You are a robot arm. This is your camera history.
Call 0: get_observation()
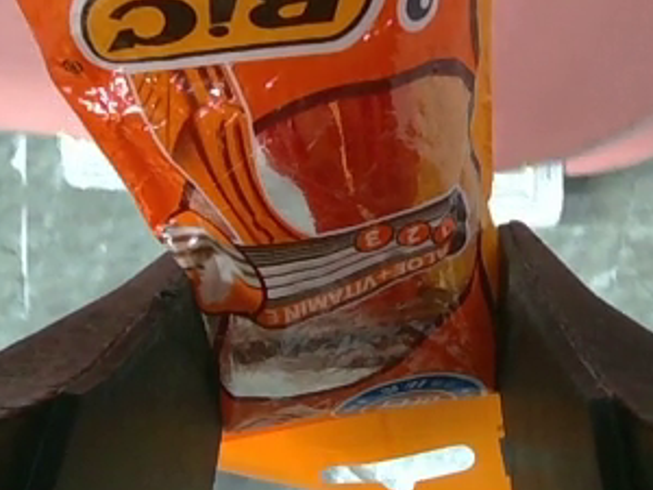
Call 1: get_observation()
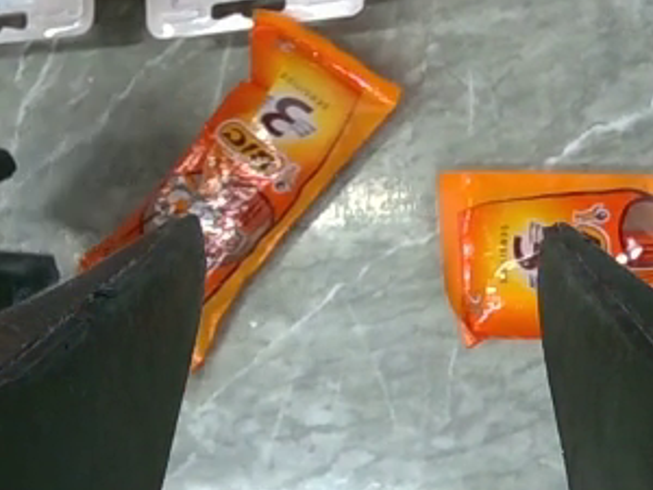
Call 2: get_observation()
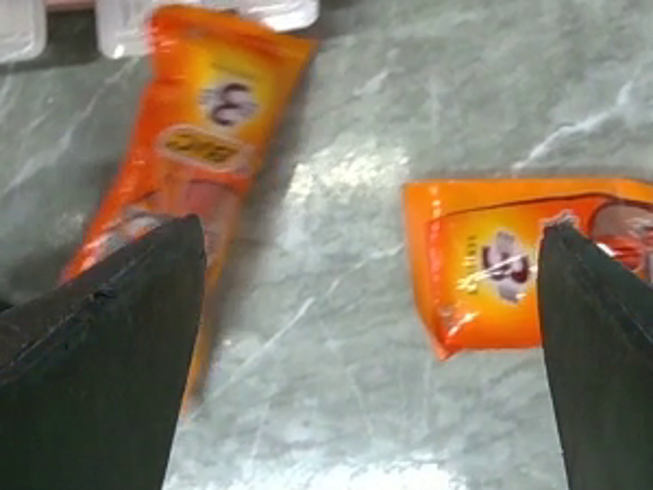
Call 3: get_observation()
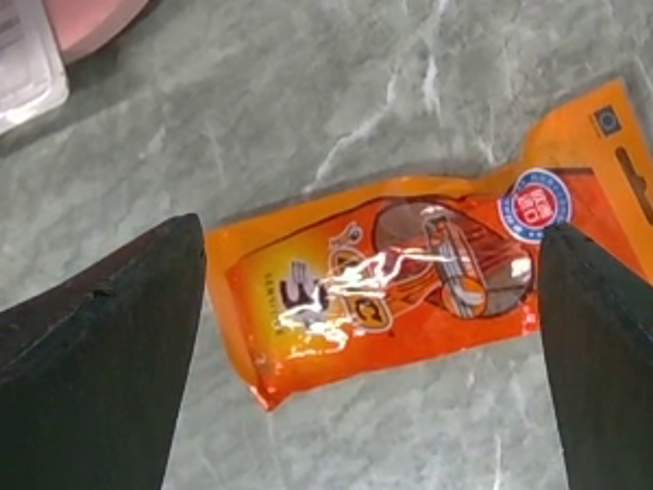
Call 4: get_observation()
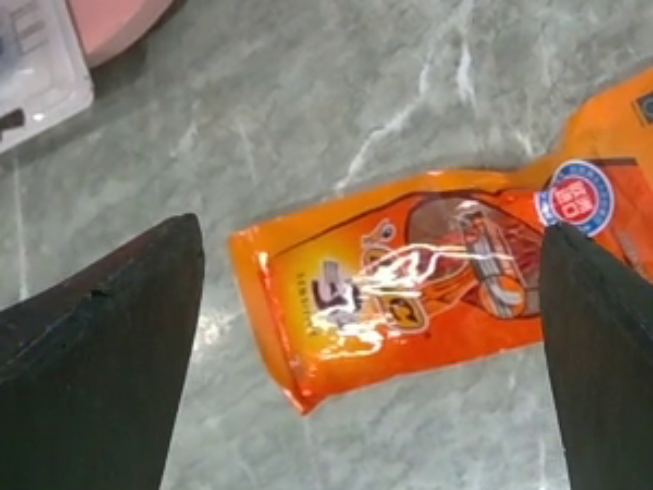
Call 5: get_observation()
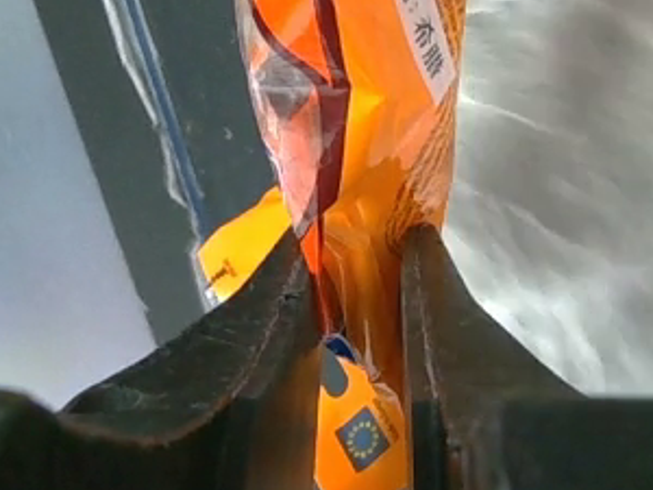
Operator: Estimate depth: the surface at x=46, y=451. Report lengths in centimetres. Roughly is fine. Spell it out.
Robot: Four centimetres
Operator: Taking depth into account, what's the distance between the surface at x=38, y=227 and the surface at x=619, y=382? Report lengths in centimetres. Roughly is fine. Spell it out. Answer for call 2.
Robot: Thirty-eight centimetres
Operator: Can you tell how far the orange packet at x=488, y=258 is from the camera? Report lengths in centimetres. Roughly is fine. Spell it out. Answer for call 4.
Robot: Twenty-nine centimetres
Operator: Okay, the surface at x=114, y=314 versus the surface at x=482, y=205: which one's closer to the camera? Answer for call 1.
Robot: The surface at x=114, y=314
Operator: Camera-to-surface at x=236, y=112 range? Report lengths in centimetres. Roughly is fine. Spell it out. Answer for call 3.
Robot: Thirty-five centimetres
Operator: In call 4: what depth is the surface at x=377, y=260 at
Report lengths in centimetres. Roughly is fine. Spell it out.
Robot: Thirty-one centimetres
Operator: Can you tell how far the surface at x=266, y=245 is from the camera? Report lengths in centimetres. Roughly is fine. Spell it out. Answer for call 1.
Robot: Thirty-nine centimetres
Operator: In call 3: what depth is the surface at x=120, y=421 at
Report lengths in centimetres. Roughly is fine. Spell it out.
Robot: Eleven centimetres
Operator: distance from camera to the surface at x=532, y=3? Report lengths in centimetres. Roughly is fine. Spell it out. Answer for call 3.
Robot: Thirty-one centimetres
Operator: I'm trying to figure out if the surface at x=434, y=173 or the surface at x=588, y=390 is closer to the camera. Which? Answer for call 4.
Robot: The surface at x=588, y=390
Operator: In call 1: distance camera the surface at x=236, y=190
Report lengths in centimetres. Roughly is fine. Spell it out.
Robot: Thirty-seven centimetres
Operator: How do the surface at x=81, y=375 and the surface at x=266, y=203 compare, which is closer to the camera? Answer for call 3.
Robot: The surface at x=81, y=375
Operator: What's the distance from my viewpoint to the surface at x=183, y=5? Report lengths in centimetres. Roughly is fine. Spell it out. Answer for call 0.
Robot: Nine centimetres
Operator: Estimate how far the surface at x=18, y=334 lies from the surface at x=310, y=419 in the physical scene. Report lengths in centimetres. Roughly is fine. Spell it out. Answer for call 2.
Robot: Thirty centimetres
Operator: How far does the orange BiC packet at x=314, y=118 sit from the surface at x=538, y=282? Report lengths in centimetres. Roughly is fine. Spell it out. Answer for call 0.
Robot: Four centimetres
